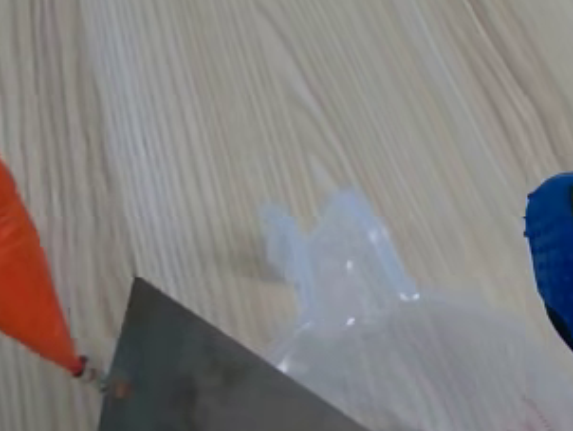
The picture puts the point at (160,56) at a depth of 32.6 cm.
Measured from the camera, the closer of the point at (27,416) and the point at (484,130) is the point at (27,416).
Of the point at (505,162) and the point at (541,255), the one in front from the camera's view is the point at (541,255).
